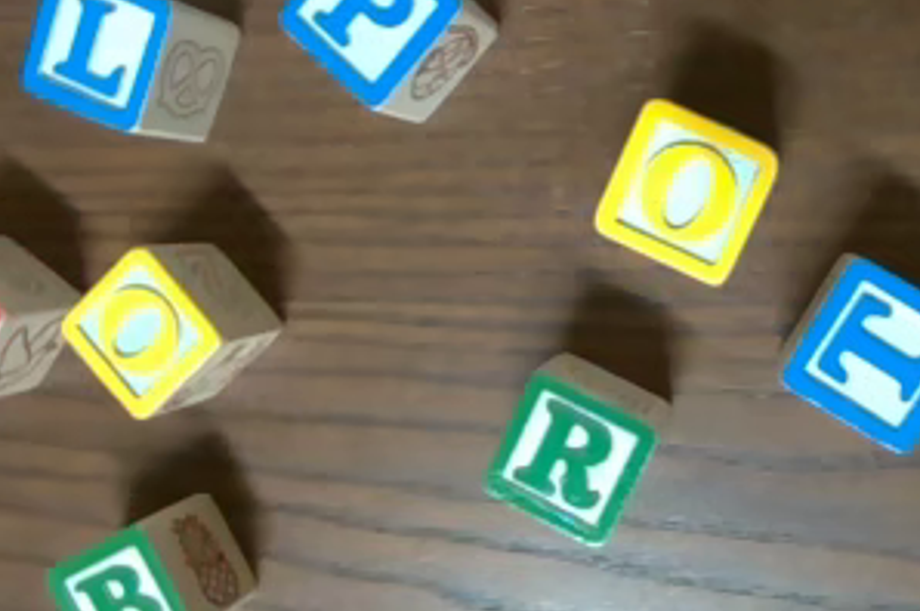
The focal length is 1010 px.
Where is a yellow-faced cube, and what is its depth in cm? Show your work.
Position in the image: (696, 171)
Edges: (621, 160), (755, 224)
Span in the image = sqrt((755 - 621)**2 + (224 - 160)**2) = 148 px
Physical span ~ 3.0 cm
Distance from the camera = focal length * physical span / span in the image = 1010 * 3.0 / 148 = 20.5 cm
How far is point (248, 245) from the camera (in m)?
0.250
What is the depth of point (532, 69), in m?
0.234
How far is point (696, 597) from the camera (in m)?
0.244
